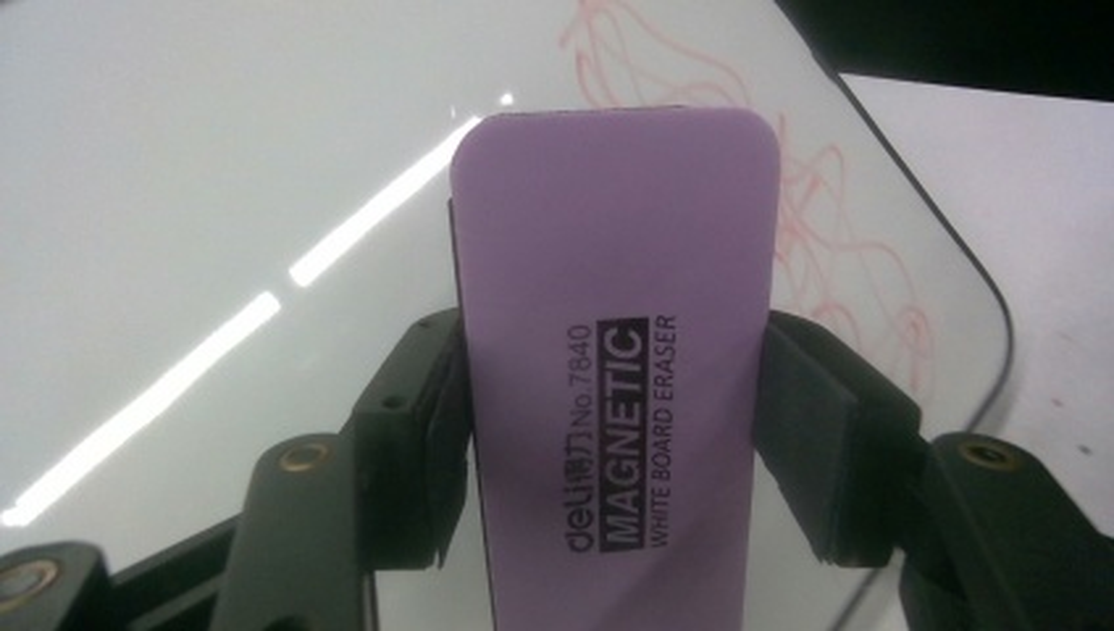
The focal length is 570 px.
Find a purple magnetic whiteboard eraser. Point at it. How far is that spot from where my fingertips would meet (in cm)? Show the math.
Where the fingertips would meet: pixel (606, 353), depth ≈ 11.4 cm
Purple magnetic whiteboard eraser: pixel (616, 203), depth ≈ 8.3 cm
Ahead = object depth − fingertip depth = 8.3 − 11.4 = -3.1 cm
Right of the fingertips ≈ -0.1 cm
Down from the fingertips ≈ -2.4 cm
Straight-line distance = √(ahead² + right² + down²) = √((-3.1)² + (-0.1)² + (-2.4)²) = 3.9 cm
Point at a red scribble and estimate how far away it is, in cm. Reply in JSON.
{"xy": [842, 272], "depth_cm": 20.8}
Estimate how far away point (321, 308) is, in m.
0.155
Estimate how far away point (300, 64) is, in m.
0.162
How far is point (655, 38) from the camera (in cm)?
19.7
